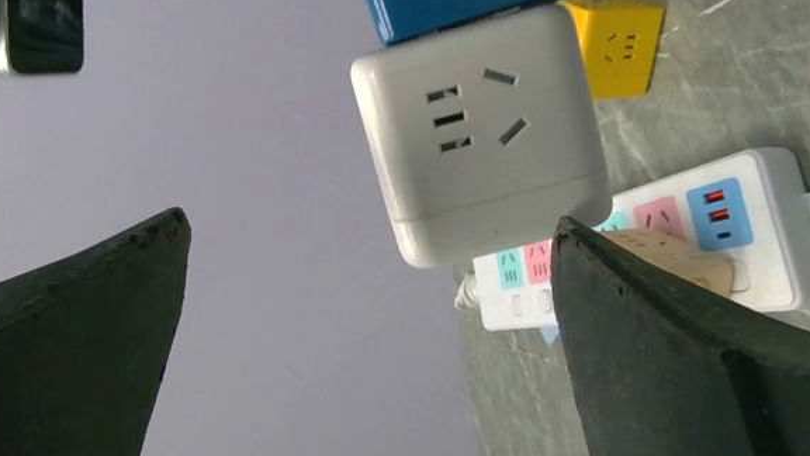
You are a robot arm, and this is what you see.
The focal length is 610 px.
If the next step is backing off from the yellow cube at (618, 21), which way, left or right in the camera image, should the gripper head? left
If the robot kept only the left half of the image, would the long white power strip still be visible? no
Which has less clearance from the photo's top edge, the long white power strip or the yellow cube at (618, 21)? the yellow cube
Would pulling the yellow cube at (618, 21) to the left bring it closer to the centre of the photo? yes
